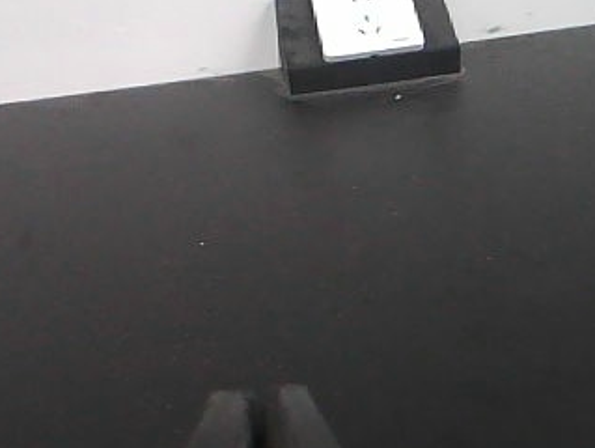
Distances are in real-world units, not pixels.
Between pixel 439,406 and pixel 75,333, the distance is 190 mm.
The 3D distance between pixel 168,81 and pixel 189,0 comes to 77 mm.
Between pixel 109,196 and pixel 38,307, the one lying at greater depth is pixel 109,196.
